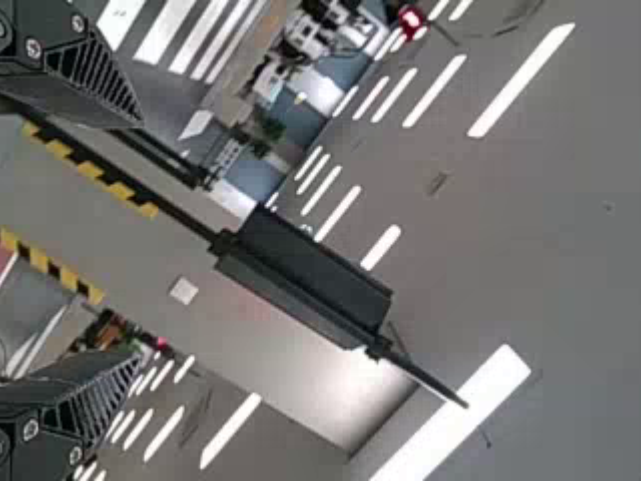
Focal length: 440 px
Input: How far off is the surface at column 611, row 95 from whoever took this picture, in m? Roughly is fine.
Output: 2.69m
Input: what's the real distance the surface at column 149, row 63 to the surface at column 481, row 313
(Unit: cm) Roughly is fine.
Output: 262cm
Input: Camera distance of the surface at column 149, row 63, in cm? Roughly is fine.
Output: 281cm
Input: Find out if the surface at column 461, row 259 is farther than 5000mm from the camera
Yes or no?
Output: no
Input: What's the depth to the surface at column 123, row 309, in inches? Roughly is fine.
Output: 88in
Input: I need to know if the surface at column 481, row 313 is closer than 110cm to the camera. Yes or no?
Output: no
